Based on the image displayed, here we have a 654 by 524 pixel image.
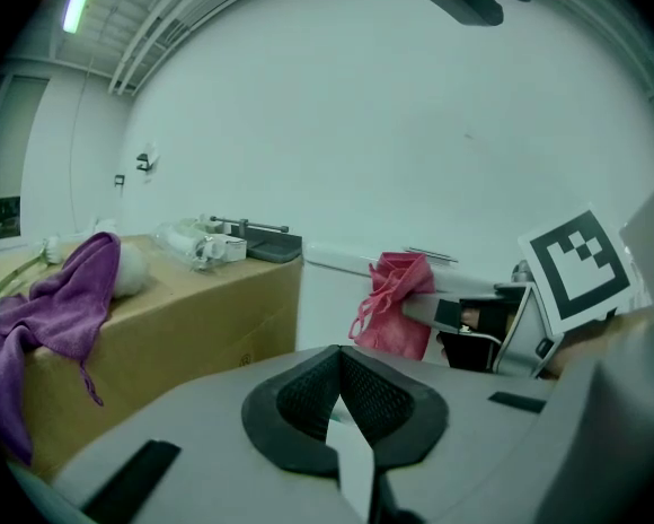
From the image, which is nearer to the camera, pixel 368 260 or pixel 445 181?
pixel 368 260

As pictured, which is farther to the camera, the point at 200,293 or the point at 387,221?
the point at 387,221

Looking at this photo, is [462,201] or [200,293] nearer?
[200,293]

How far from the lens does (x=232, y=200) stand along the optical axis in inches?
21.81

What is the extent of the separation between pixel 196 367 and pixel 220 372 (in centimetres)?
5.9

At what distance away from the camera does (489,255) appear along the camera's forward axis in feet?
1.052

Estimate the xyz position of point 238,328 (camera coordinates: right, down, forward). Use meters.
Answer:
(-0.163, 0.120, 0.284)

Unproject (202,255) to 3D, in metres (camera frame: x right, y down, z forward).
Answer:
(-0.248, -0.012, 0.300)

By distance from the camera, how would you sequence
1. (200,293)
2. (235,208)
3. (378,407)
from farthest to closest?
(235,208) → (200,293) → (378,407)

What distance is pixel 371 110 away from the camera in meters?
0.360

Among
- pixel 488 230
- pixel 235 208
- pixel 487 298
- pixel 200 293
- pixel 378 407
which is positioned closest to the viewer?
pixel 378 407

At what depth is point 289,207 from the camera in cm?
48.2

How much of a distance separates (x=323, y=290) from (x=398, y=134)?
1.386 ft

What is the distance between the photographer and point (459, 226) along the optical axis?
1.116 ft

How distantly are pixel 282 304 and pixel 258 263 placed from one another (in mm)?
119

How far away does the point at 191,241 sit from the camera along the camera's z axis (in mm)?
335

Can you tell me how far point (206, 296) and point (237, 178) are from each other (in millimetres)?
494

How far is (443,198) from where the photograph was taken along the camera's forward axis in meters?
0.343

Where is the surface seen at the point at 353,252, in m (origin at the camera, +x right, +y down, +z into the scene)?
(0.035, -0.013, 0.222)

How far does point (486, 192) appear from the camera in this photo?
302 millimetres

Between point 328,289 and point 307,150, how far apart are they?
411 millimetres

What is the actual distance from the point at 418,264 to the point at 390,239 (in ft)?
0.848

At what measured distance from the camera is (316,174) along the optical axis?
0.439 m
